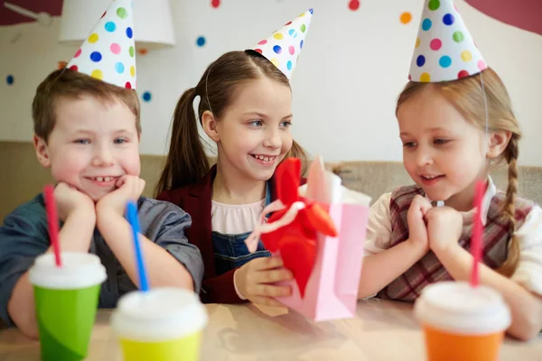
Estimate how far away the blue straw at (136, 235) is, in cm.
65.3
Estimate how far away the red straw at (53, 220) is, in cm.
67.4
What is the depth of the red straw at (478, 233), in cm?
62.8
